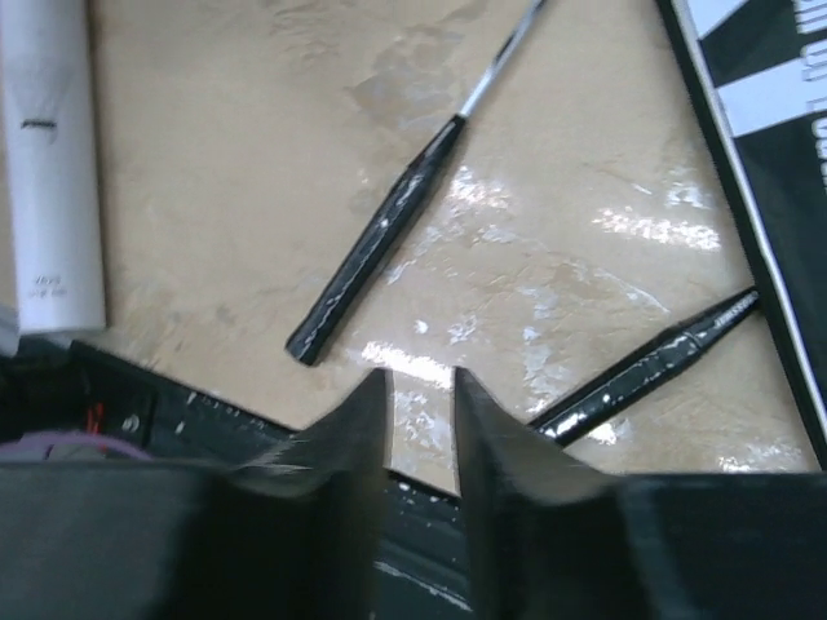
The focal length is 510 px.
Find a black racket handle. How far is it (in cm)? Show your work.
Position in the image: (401, 209)
Edges: (297, 359), (463, 117)
Size in pixels = sqrt((463 - 297)^2 + (359 - 117)^2) = 293 px
True size: about 20.6 cm
Distance from the camera = focal length * true size / size in pixels = 510 * 20.6 / 293 = 35.9 cm
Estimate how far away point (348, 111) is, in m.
0.386
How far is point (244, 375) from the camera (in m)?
0.427
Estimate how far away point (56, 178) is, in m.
0.463
